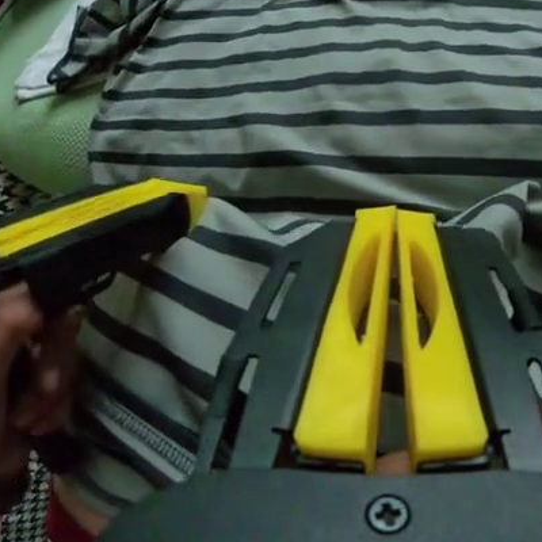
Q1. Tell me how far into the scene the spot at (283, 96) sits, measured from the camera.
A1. 24.8 centimeters or so.

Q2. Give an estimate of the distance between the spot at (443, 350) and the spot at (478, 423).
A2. About 1.7 centimeters.

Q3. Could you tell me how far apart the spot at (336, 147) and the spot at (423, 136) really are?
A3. About 5.4 centimeters.

